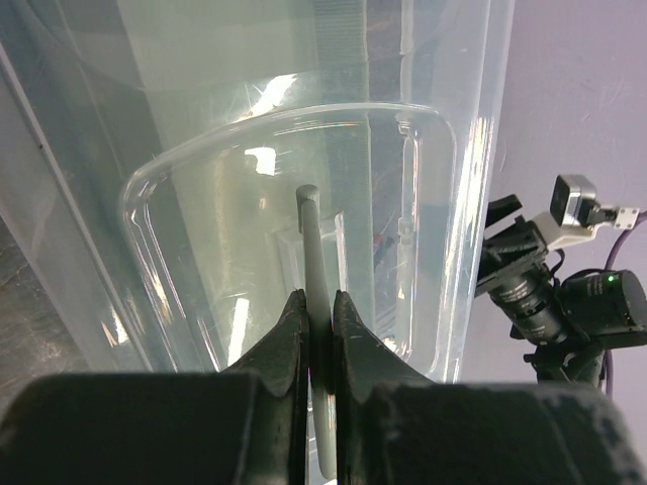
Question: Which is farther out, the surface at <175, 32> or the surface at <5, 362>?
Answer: surface at <5, 362>

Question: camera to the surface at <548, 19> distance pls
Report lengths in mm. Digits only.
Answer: 716

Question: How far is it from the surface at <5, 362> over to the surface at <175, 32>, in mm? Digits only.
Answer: 285

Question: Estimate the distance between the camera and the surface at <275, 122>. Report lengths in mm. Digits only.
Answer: 313

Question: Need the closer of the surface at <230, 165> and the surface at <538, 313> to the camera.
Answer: surface at <230, 165>

